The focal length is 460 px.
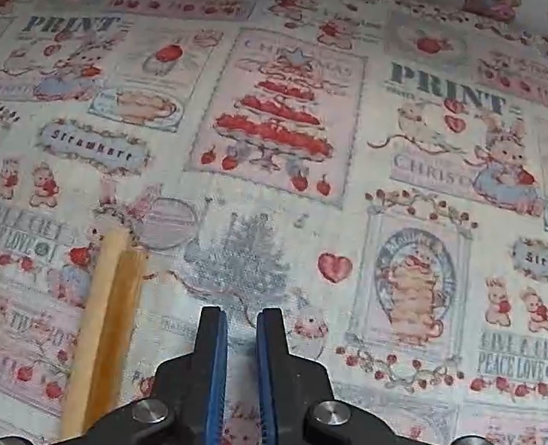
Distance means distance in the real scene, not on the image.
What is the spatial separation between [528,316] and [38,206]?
0.558 feet

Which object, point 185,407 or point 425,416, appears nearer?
point 185,407

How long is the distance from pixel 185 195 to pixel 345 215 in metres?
0.052

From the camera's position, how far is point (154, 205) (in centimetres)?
14.4

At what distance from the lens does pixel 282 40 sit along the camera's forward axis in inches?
7.02

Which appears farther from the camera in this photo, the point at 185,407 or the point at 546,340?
the point at 546,340

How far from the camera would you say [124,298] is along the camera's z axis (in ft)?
0.422

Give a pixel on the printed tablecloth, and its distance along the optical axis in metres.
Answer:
(395, 178), 0.155 metres

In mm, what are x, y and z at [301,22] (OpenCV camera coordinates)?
(13, -85, 185)

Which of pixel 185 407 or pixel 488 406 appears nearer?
pixel 185 407

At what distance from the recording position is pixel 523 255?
0.484ft

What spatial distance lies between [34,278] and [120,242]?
3.2cm

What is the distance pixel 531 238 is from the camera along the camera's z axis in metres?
0.150

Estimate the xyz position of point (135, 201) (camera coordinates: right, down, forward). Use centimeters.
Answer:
(-4.4, -0.7, 14.4)

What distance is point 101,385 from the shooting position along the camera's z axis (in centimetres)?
11.7

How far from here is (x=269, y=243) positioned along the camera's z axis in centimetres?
14.1

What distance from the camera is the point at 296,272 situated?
5.44 inches

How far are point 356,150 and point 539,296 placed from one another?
8.4 centimetres
